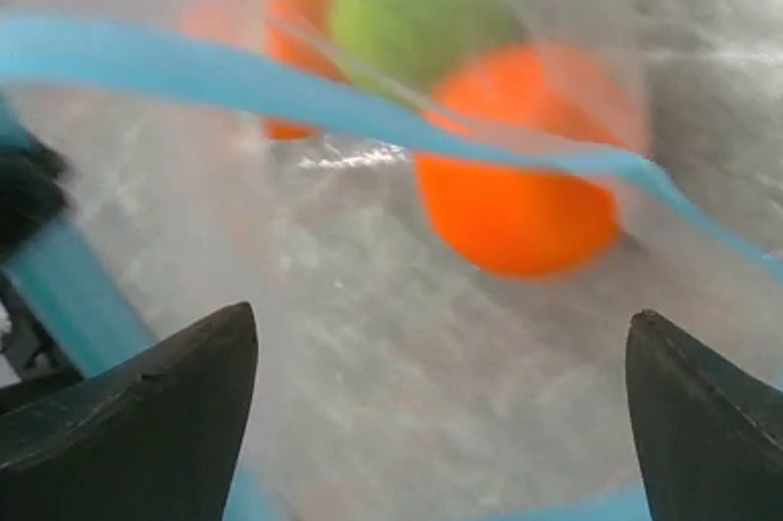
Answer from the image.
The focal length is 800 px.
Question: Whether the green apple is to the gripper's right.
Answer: no

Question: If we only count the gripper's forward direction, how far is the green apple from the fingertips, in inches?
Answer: The gripper's remaining advance to be level with the green apple is 7.3 in.

